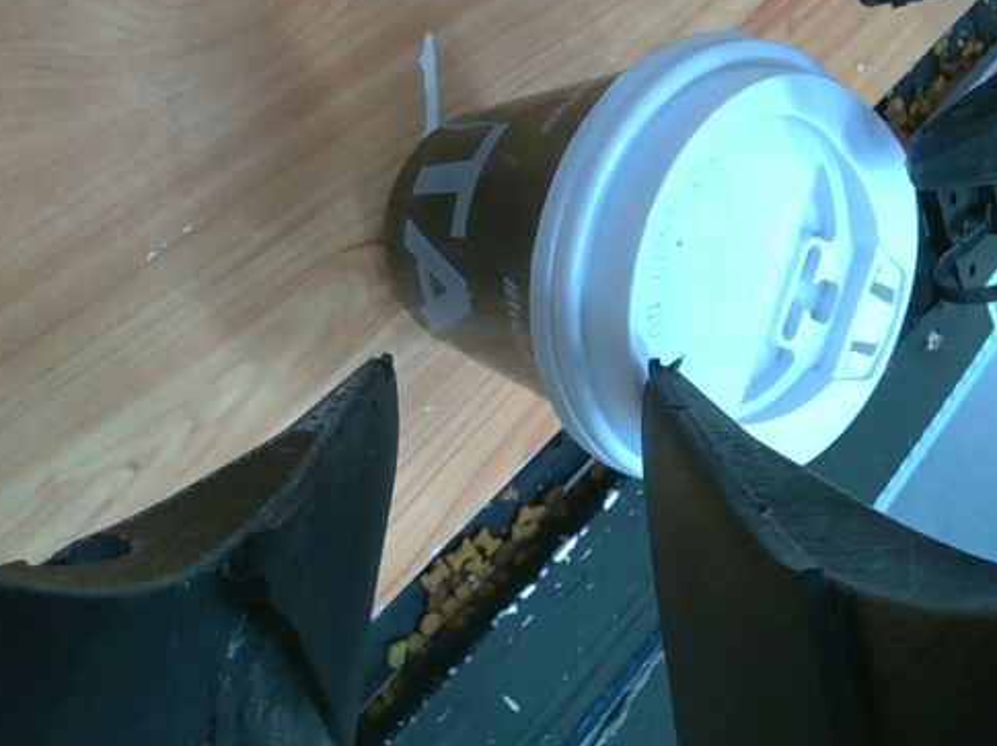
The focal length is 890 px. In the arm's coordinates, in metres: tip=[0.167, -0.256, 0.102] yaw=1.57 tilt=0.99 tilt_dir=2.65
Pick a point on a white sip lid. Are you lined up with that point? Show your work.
White sip lid: pixel (726, 237)
Spot straight below the gripper: (302, 323)
Offset right in the picture ~ 0.036 m
Offset up in the picture ~ 0.024 m
Picture right, in the arm's axes = (cos(yaw), sin(yaw)) = (cos(1.57), sin(1.57)) = (0.001, 1.000)
Picture up, in the arm's axes = (-sin(yaw), cos(yaw)) = (-1.000, 0.001)
Move = offset right * picture right + offset up * picture up = 0.036 * (0.001, 1.000) + 0.024 * (-1.000, 0.001) = (-0.024, 0.036) m
Target = tip + move = (0.167, -0.256) + (-0.024, 0.036) = (0.143, -0.220) m
Length of the move = sqrt((-0.024)**2 + 0.036**2) = 0.043 m
Lined up (within 0.02 m)? 0.043 >= 0.02, so no
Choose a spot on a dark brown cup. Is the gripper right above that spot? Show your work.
Dark brown cup: pixel (477, 171)
Spot straight below the gripper: (302, 323)
Offset right in the picture ~ 0.017 m
Offset up in the picture ~ 0.037 m
Picture right, in the arm's axes = (cos(yaw), sin(yaw)) = (cos(1.57), sin(1.57)) = (0.001, 1.000)
Picture up, in the arm's axes = (-sin(yaw), cos(yaw)) = (-1.000, 0.001)
Move = offset right * picture right + offset up * picture up = 0.017 * (0.001, 1.000) + 0.037 * (-1.000, 0.001) = (-0.037, 0.017) m
Target = tip + move = (0.167, -0.256) + (-0.037, 0.017) = (0.130, -0.239) m
Length of the move = sqrt((-0.037)**2 + 0.017**2) = 0.041 m
Lined up (within 0.02 m)? 0.041 >= 0.02, so no
